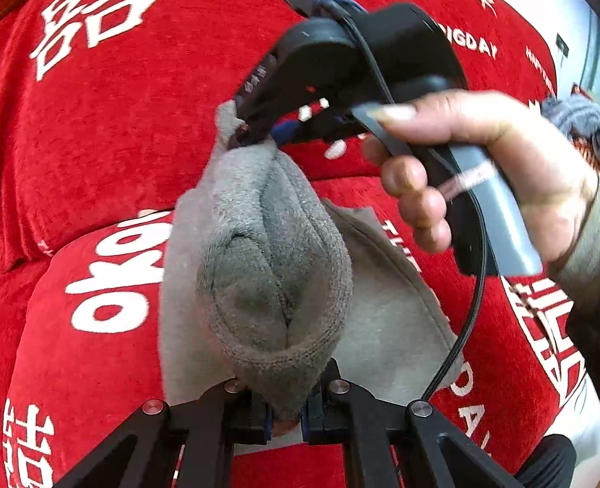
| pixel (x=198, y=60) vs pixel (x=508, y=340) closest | pixel (x=508, y=340) |
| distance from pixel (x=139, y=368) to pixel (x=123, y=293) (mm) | 108 |
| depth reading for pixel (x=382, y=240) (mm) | 280 |
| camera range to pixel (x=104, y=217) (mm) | 345 |
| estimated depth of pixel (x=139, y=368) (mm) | 199 |
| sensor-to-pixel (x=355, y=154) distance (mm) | 411 |
